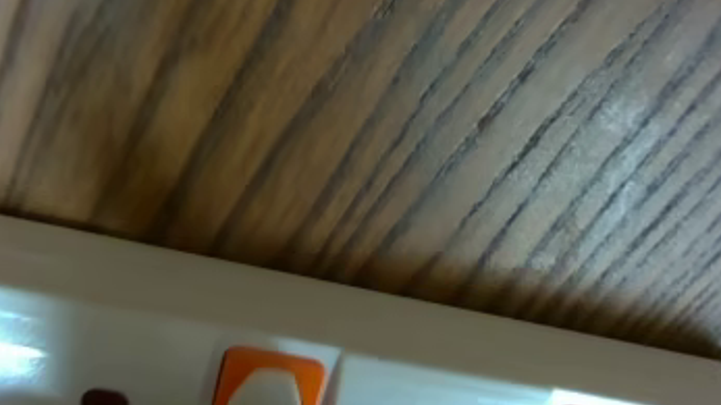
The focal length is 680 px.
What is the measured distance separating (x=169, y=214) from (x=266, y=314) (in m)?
0.024

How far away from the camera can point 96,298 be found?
9.6cm

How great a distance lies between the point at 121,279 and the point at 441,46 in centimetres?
6.0

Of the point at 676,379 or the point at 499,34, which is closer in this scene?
the point at 499,34

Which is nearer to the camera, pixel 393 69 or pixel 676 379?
pixel 393 69

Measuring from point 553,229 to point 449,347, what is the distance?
28 millimetres

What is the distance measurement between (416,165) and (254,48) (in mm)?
32

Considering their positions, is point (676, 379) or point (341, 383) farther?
point (676, 379)

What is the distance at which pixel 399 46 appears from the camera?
10.2cm

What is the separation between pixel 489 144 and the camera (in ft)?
0.367

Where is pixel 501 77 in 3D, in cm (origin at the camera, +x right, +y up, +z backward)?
(2.2, 1.9, -10.7)

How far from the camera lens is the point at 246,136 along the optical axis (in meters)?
0.106

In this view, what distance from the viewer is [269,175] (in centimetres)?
11.0

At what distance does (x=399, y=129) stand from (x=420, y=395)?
4.3 centimetres

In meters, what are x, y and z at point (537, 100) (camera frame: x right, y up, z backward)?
(0.028, 0.016, -0.109)

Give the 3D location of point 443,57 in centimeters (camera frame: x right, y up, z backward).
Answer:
(1.2, 2.2, -10.4)

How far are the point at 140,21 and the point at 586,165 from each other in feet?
0.245

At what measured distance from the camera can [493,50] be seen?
104 millimetres

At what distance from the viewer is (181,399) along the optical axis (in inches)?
3.97

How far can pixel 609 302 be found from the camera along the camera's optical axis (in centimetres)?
13.1

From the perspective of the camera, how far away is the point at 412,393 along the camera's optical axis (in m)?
0.108
